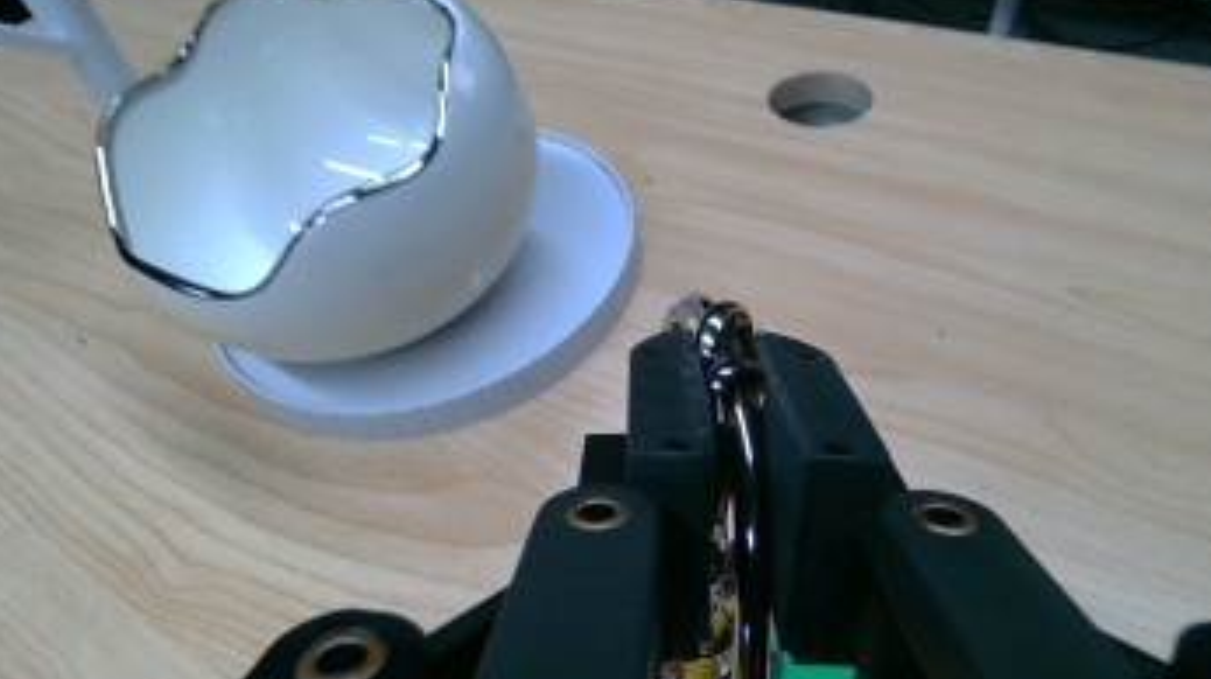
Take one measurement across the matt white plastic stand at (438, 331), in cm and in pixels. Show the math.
Physical span ≈ 14.8 cm
Edge pixels: (294, 426), (631, 205)
Span in pixels = √((631 − 294)² + (426 − 205)²) = 403 px
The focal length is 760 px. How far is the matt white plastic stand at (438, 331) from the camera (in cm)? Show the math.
Distance = focal length × physical span ÷ span in pixels = 760 × 14.8 ÷ 403 = 27.9 cm
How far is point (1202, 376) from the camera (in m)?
0.243
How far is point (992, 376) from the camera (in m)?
0.250
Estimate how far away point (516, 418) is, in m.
0.258
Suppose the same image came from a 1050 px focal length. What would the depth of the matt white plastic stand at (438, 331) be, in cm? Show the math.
Distance = focal length × physical span ÷ span in pixels = 1050 × 14.8 ÷ 403 = 38.6 cm
